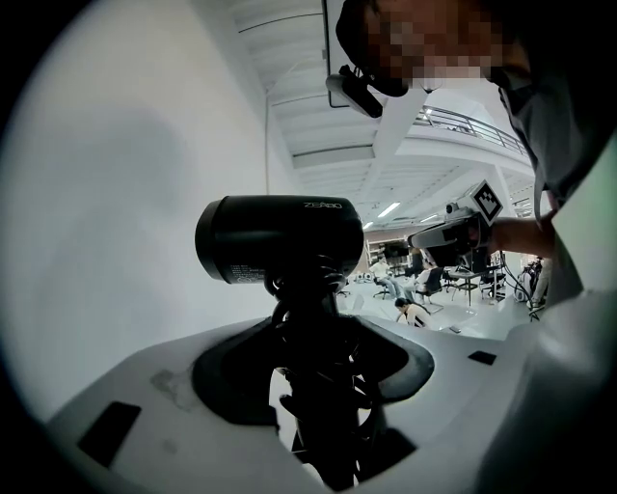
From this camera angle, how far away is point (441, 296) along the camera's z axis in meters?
2.734

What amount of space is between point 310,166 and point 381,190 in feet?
6.456

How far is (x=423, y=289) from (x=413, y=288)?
0.248 m

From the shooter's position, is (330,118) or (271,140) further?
(330,118)

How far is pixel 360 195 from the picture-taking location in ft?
9.668

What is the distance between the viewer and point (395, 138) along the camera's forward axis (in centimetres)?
118.9

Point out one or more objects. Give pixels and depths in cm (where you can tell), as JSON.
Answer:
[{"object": "white wall", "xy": [115, 194]}, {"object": "barrel", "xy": [281, 240], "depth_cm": 10.4}]

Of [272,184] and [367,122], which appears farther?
[367,122]

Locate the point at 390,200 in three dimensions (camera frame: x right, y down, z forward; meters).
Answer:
(2.116, -1.217, 3.396)

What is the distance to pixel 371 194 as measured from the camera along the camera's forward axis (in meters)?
2.999

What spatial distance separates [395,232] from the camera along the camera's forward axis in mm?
5644

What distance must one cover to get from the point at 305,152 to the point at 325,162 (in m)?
0.270

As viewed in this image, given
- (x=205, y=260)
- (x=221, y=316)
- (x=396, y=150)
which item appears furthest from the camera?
(x=396, y=150)

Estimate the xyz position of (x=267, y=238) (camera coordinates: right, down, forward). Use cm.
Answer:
(-3.0, -0.6, 10.4)

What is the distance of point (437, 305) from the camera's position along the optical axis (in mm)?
2456

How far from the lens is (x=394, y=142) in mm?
1241

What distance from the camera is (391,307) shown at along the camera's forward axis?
293.8cm

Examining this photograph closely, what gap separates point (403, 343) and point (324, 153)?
1911 millimetres
